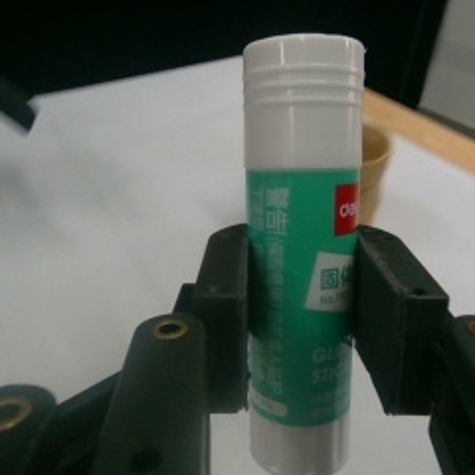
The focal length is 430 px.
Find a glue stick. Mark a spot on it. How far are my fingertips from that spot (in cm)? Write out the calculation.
Where the fingertips would meet: pixel (296, 262), depth ≈ 11.2 cm
Glue stick: pixel (301, 68), depth ≈ 8.4 cm
Ahead = object depth − fingertip depth = 8.4 − 11.2 = -2.8 cm
Right of the fingertips ≈ -0.1 cm
Down from the fingertips ≈ -4.0 cm
Total distance = √(ahead² + right² + down²) = √((-2.8)² + (-0.1)² + (-4.0)²) = 4.9 cm
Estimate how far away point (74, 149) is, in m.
0.426
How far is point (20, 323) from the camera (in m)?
0.262
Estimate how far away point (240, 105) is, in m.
0.513
